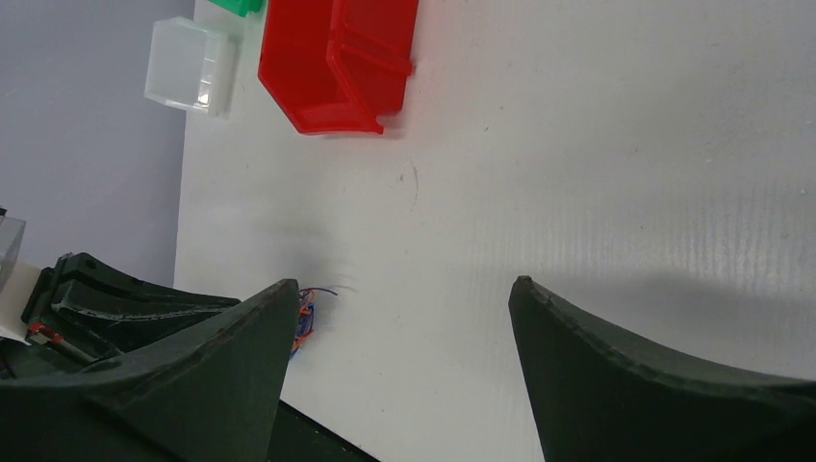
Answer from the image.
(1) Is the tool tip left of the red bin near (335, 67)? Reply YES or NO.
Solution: NO
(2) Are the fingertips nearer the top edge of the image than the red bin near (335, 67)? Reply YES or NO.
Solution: NO
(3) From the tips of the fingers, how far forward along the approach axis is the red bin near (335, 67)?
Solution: ~19cm
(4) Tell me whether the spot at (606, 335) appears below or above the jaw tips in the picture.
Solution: below
